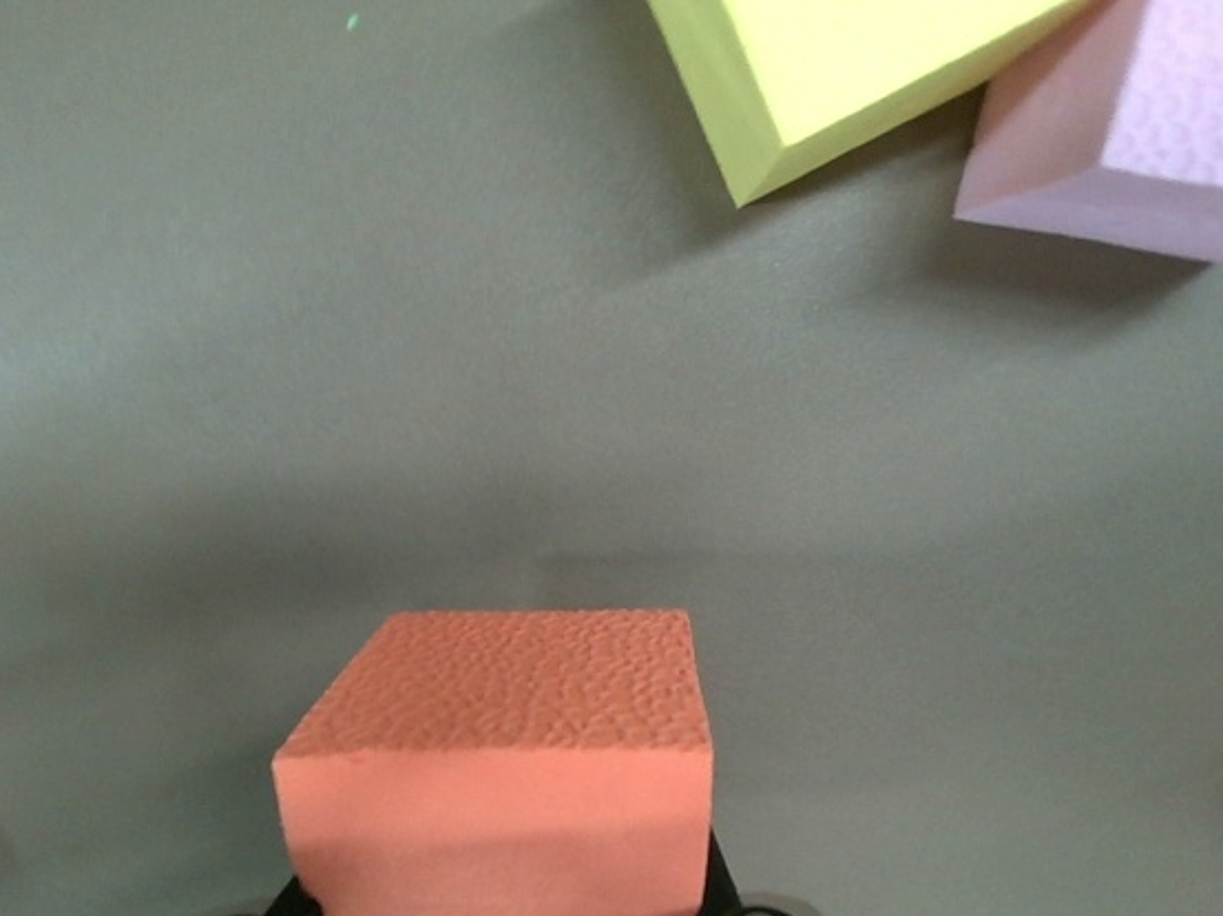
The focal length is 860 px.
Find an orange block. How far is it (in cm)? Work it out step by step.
Location: (496, 779)
Edges: (286, 836), (706, 836)
Span in the image = 706 − 286 = 420 px
True span ≈ 5.7 cm
Depth = focal length × true span ÷ span in the image = 860 × 5.7 ÷ 420 = 11.7 cm
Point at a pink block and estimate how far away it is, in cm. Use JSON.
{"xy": [1131, 133], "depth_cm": 13.0}
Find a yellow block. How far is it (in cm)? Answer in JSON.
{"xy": [797, 82], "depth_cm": 13.2}
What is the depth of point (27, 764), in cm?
23.2
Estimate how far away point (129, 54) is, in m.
0.193
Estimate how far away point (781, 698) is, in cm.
21.6
